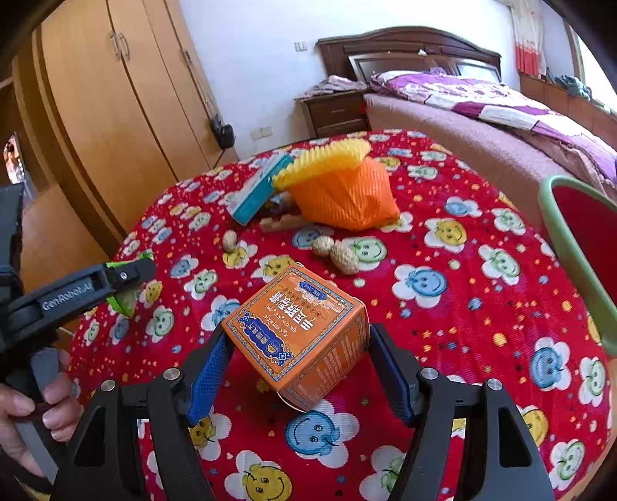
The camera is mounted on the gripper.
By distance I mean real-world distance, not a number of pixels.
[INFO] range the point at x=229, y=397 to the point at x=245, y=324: 6.7cm
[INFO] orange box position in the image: x=293, y=324
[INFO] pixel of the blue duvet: no blue duvet visible
